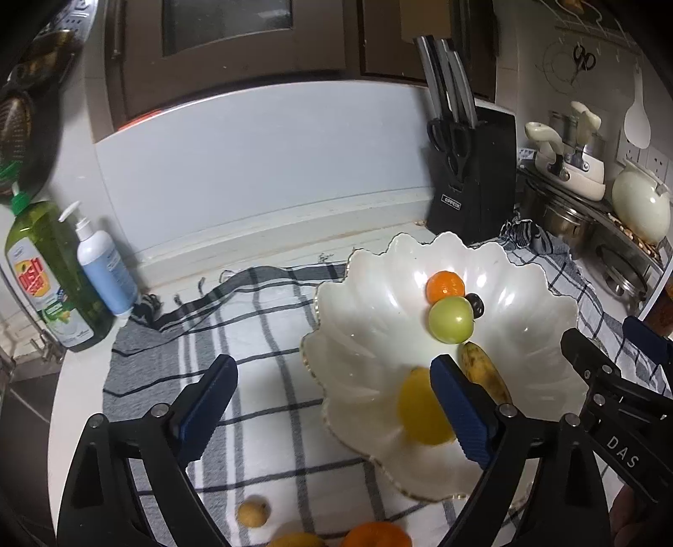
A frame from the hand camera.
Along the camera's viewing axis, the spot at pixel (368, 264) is 269 mm out.
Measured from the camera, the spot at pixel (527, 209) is 410 mm away.
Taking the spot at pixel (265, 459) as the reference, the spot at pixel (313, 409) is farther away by 36 mm.
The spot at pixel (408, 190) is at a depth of 428 mm.
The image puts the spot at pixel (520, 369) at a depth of 211 mm.
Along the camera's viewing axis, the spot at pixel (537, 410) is 167 mm out.
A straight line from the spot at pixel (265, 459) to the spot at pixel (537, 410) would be 252 mm long.
